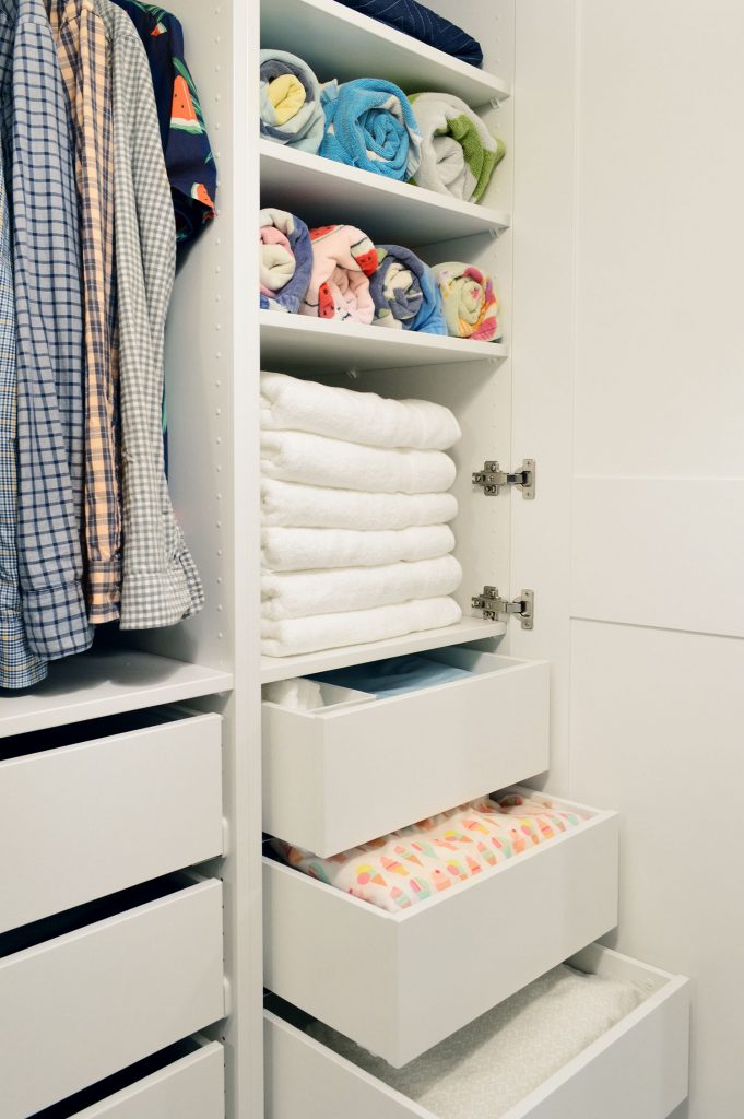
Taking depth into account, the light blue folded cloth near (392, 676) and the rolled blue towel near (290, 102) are 0.86 m apart.
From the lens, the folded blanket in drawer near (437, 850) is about 1.85 m away.
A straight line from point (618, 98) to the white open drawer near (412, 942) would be 1.20 m long.
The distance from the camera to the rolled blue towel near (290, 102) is 1.81 m.
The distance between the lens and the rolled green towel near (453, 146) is 2.04 m.
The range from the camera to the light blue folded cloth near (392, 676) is 2.13 m.
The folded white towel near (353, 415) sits 1.88 m from the camera.
